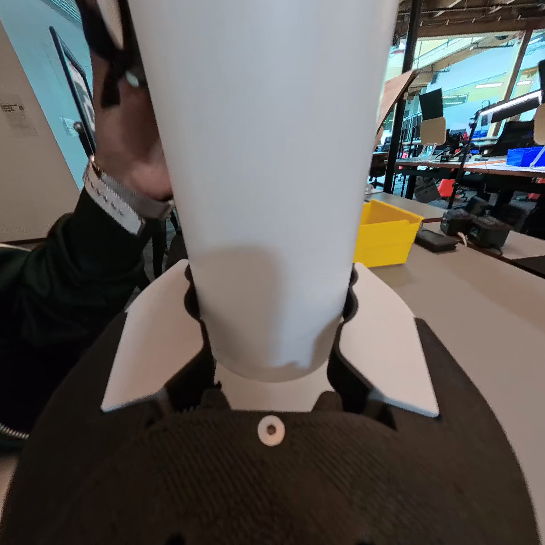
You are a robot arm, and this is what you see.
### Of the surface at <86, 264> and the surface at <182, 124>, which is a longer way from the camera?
The surface at <86, 264>.

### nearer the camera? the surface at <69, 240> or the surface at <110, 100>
The surface at <110, 100>.

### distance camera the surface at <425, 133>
2325 millimeters.

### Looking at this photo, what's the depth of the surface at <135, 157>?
186 millimeters.

